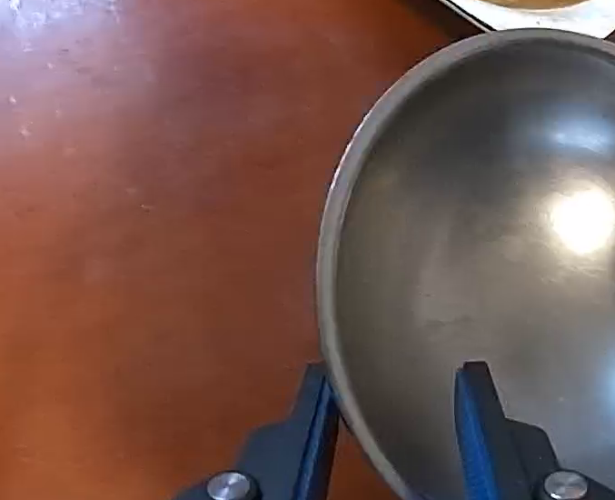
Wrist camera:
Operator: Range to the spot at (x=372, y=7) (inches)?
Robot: 7.9 inches
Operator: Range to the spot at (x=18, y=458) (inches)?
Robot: 5.5 inches
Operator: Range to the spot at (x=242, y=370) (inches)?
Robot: 6.0 inches
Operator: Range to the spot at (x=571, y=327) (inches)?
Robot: 5.0 inches
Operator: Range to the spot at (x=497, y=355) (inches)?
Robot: 5.0 inches
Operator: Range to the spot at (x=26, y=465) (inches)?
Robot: 5.4 inches
